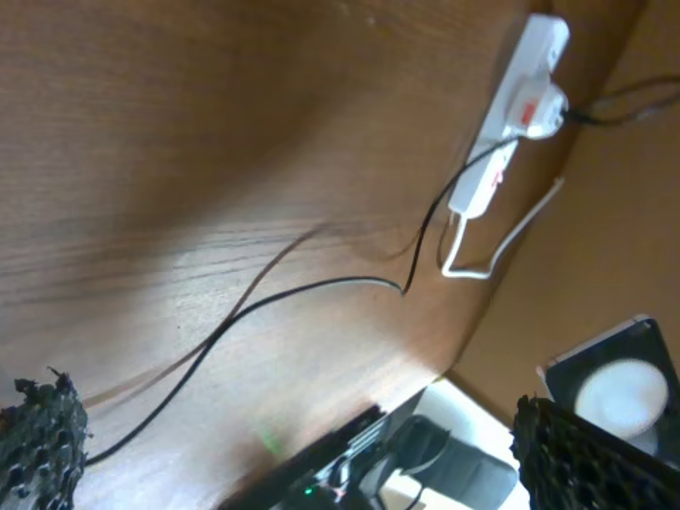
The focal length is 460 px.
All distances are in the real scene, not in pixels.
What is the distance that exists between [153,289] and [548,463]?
227mm

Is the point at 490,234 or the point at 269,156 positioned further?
the point at 490,234

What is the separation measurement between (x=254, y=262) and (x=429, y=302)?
38.9cm

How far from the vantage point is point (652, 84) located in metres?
0.724

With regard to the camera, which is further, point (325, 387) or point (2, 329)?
point (325, 387)

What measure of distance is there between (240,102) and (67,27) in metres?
0.092

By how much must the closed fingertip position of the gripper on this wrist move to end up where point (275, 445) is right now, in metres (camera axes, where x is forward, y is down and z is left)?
(0.407, 0.176, 0.064)

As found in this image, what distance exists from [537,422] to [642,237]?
2.647 feet

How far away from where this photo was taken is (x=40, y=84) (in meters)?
0.170

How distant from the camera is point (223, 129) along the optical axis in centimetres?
24.6

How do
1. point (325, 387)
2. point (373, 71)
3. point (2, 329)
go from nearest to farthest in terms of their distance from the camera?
point (2, 329)
point (373, 71)
point (325, 387)

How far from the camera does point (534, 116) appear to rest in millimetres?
446

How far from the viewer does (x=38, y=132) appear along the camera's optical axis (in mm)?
177

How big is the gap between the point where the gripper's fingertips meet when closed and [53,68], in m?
0.167

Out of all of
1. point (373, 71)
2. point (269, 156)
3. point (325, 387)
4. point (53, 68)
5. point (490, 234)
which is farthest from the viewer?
point (490, 234)

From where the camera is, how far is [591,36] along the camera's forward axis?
0.612 metres

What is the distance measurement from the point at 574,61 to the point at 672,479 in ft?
2.189

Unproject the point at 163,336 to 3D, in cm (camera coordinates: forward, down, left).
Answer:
(28.6, 5.2, 11.3)

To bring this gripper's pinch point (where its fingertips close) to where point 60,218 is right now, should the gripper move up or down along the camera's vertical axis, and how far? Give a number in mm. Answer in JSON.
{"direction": "up", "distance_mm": 50}

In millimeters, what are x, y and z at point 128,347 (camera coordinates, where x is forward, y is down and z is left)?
(268, 56, 128)

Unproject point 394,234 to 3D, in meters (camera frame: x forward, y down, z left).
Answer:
(0.463, -0.020, -0.053)

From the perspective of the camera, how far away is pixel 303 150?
0.994 ft

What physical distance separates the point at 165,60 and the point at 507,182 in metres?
0.538

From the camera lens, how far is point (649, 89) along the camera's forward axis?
741 mm

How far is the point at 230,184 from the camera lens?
268 millimetres

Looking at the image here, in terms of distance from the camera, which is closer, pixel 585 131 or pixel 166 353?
pixel 166 353

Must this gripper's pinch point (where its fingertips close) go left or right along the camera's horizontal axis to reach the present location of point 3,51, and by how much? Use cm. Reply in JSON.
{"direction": "left", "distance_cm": 11.4}
